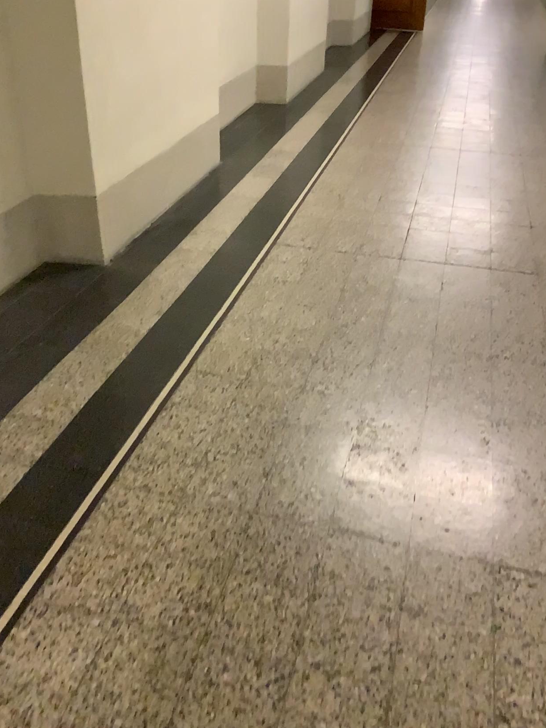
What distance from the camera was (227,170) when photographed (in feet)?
14.3

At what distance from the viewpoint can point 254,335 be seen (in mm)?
2619

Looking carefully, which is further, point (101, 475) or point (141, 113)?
point (141, 113)

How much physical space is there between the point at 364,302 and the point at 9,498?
5.26 ft

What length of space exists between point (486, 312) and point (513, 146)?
2.65 m

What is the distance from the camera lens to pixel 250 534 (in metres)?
1.77

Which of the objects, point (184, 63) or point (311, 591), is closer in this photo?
point (311, 591)

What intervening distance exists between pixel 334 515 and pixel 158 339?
3.46ft

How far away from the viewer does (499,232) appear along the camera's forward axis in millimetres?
3611

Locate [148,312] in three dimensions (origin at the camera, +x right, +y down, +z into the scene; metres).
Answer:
(-0.49, -0.20, 2.76)

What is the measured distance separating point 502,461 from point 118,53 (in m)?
2.29

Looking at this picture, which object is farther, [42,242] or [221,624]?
[42,242]

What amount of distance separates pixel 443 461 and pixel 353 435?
272 mm

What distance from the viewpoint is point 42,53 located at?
267cm

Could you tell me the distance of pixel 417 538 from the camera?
1786 mm

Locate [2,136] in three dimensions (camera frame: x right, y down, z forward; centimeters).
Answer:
(-105, -88, 272)

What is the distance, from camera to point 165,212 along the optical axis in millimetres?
3726

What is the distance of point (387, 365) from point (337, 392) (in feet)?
0.84

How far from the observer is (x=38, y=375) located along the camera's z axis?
2.35 meters

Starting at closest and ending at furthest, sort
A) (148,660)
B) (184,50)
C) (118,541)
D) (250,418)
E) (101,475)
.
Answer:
(148,660), (118,541), (101,475), (250,418), (184,50)

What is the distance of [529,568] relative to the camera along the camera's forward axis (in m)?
1.71

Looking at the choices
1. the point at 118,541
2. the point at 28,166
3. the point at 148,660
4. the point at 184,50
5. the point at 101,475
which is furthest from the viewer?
the point at 184,50

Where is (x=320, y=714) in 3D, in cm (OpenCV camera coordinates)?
(9, 68, 138)
